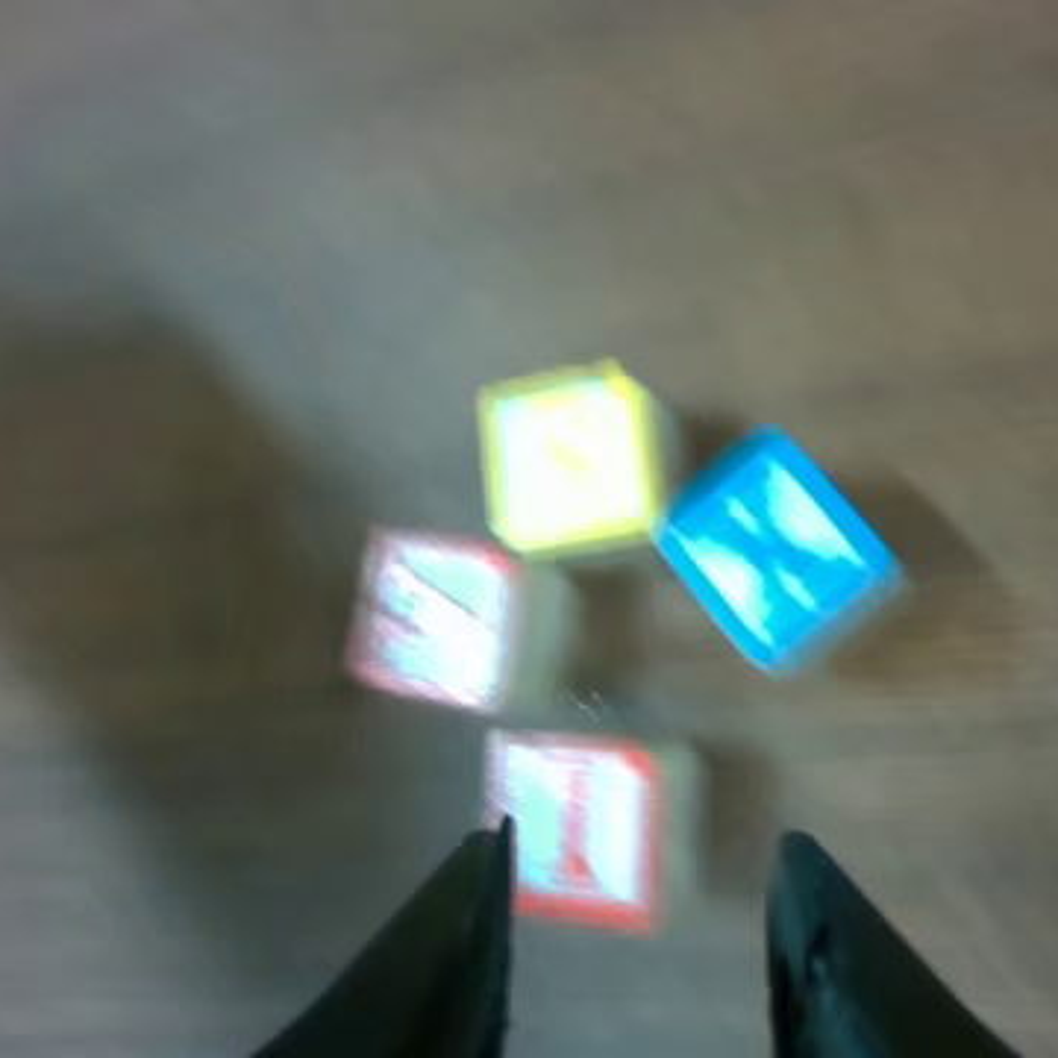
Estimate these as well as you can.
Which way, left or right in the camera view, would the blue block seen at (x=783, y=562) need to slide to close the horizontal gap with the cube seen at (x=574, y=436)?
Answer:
left
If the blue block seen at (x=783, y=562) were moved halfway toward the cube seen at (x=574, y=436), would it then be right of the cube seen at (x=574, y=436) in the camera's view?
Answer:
yes
